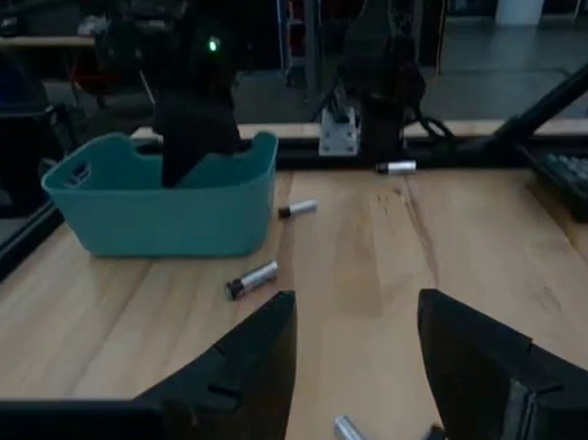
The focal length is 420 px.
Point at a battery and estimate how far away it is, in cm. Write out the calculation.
Location: (247, 283)
Endpoints: (226, 293), (277, 268)
Apparent size = sqrt((277 - 226)^2 + (293 - 268)^2) = 57 px
Actual size: about 4.8 cm
Distance from the camera = focal length * actual size / apparent size = 420 * 4.8 / 57 = 35.4 cm
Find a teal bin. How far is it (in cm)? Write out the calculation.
Location: (131, 218)
Endpoints: (50, 194), (272, 194)
Apparent size = 272 - 50 = 222 px
Actual size: about 18.5 cm
Distance from the camera = focal length * actual size / apparent size = 420 * 18.5 / 222 = 35.0 cm
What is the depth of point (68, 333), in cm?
32.3
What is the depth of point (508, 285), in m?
0.350
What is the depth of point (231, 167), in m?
0.474
